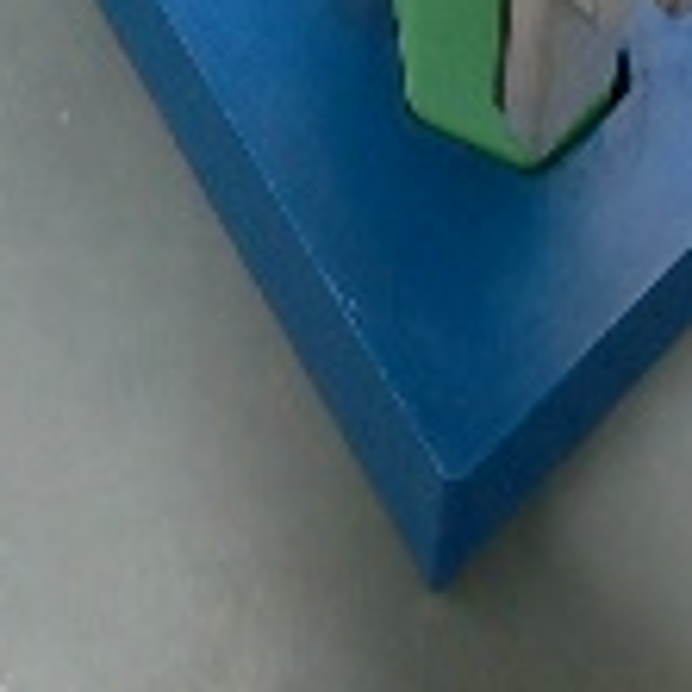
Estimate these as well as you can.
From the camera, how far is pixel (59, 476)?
Its depth is about 0.199 m.
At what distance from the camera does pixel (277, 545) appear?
Maybe 0.193 m.
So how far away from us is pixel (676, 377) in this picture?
Close to 0.200 m.
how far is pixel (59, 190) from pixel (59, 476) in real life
0.049 m
